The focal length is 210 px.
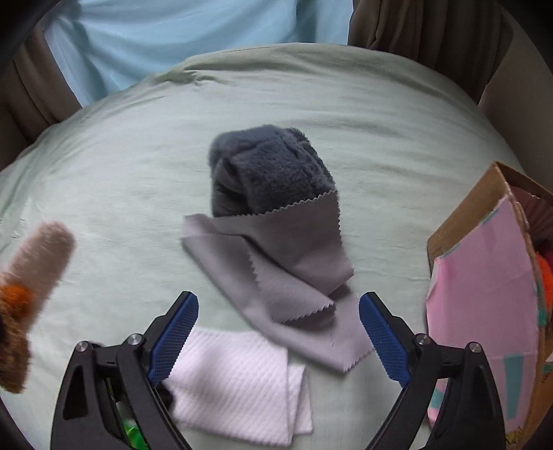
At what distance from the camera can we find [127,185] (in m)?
0.186

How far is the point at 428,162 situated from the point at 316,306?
0.667 feet

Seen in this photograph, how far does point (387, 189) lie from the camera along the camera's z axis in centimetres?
16.5

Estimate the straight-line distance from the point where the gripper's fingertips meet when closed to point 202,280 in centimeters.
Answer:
5.3

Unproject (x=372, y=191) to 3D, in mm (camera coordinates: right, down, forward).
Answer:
(81, -38, 164)

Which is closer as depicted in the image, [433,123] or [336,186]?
[336,186]

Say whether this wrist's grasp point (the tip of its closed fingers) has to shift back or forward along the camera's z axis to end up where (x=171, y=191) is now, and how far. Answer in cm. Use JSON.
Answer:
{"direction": "forward", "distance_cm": 4.7}

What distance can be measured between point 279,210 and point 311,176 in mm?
25

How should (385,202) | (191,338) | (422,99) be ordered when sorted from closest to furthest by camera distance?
(191,338) → (385,202) → (422,99)

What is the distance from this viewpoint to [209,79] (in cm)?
29.1

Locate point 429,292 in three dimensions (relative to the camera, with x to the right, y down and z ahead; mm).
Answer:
(104, 39, 114)

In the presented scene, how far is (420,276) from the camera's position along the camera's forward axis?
0.422ft

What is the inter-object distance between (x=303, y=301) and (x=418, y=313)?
86 millimetres

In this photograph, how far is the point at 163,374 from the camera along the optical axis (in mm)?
62

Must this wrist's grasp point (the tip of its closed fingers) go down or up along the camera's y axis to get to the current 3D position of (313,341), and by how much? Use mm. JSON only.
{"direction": "down", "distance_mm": 25}

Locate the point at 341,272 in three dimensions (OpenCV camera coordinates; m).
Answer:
(0.039, 0.022, 0.122)

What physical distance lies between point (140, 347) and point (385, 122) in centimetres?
30.8

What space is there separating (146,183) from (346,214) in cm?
19.2

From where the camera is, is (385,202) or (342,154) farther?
(342,154)

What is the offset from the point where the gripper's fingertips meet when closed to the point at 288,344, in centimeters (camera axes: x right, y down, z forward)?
(0.6, 2.6, -1.7)

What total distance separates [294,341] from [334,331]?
1.00 inches

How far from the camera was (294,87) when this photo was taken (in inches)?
10.20

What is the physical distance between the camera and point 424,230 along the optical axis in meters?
0.145

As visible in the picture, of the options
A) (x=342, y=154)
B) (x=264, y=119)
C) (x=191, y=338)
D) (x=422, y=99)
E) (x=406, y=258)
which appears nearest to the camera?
(x=191, y=338)

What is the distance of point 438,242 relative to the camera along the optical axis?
12.1 cm

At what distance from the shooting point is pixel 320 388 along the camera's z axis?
100 millimetres

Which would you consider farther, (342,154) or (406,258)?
(342,154)
